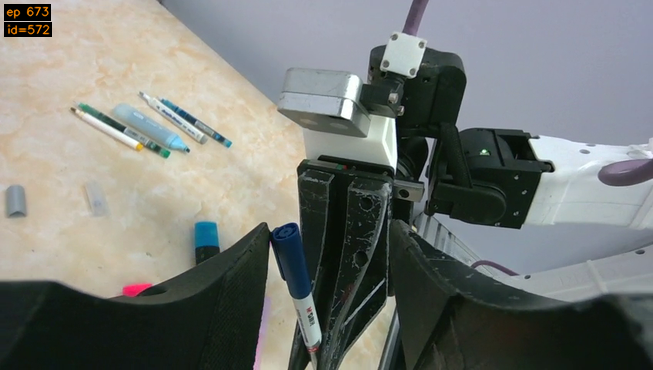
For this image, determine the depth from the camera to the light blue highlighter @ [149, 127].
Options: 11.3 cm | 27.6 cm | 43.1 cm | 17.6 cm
43.1 cm

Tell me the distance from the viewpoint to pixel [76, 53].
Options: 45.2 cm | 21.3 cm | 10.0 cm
45.2 cm

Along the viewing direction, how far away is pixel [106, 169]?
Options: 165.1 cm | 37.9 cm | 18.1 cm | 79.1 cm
37.9 cm

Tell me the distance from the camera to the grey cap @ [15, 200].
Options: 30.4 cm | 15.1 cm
30.4 cm

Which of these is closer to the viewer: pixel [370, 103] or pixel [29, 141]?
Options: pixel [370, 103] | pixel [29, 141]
pixel [370, 103]

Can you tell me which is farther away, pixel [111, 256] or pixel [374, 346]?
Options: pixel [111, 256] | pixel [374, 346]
pixel [374, 346]

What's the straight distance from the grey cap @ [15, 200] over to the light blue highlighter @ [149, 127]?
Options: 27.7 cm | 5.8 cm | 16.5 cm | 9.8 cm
16.5 cm

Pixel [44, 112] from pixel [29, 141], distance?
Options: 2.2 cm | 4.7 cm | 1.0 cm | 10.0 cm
4.7 cm

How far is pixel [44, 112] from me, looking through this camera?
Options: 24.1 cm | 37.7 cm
37.7 cm

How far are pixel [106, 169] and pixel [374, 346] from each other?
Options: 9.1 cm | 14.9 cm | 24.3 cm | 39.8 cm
39.8 cm

